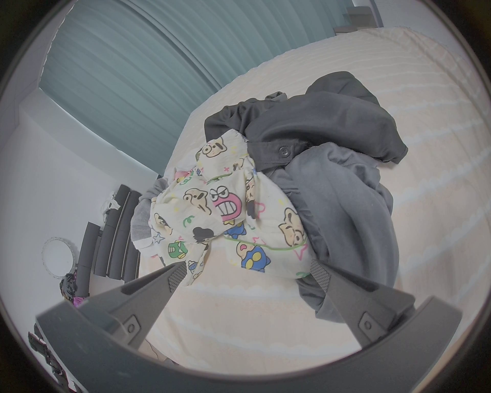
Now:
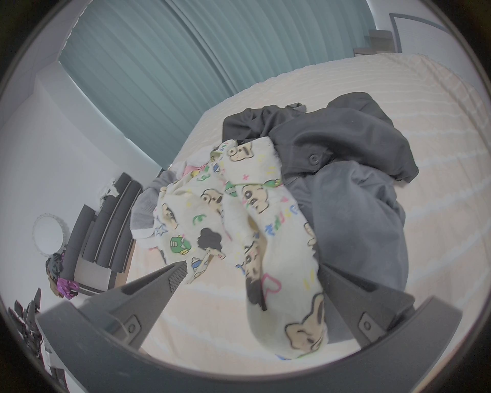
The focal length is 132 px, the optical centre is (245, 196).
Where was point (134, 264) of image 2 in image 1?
[141, 273]
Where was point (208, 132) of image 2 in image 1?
[195, 134]
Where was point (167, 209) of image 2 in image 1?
[159, 217]
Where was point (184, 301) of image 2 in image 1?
[187, 301]
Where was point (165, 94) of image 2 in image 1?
[150, 101]
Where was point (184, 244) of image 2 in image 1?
[181, 249]
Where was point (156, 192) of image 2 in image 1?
[149, 202]
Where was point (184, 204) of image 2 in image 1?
[173, 210]
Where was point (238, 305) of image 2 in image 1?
[234, 301]
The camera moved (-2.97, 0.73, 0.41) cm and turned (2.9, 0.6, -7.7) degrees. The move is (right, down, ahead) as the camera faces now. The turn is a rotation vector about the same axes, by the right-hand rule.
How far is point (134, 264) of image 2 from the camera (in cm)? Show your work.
Match in image 1: (141, 273)
Lens distortion: too large to triangulate
Depth ≈ 33.0 cm
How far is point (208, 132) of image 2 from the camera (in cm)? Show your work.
Match in image 1: (195, 134)
Lens distortion: too large to triangulate
Depth ≈ 61.3 cm
